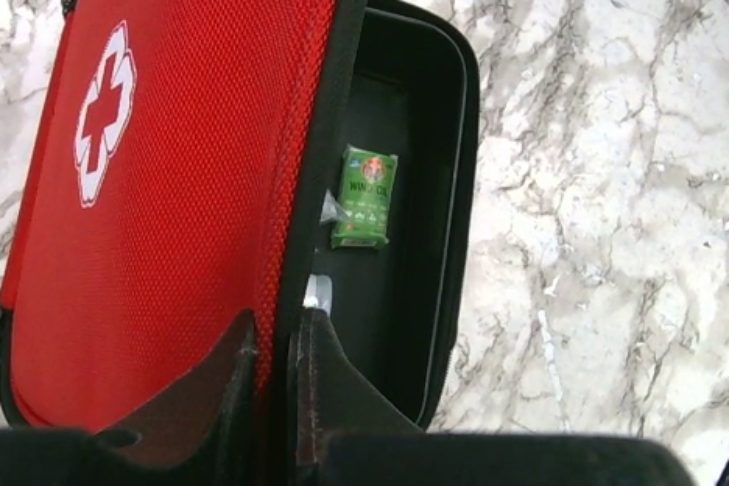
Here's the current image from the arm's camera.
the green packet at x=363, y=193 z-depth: 37.8 centimeters
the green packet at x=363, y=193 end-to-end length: 5.8 centimeters
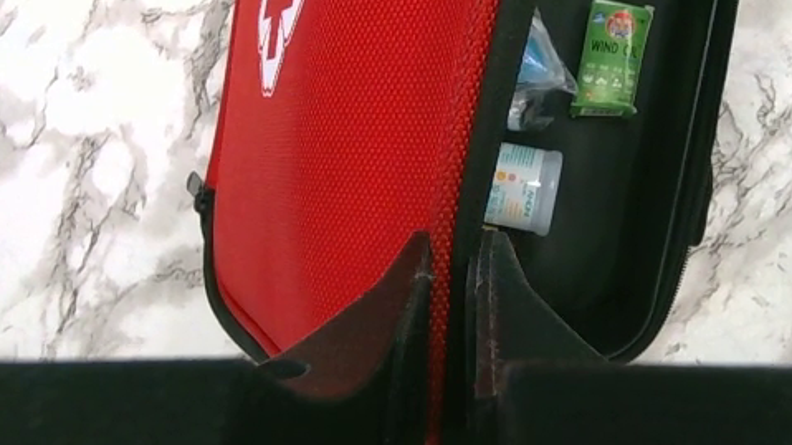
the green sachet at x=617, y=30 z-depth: 34.9 centimeters
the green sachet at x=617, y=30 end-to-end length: 6.1 centimeters
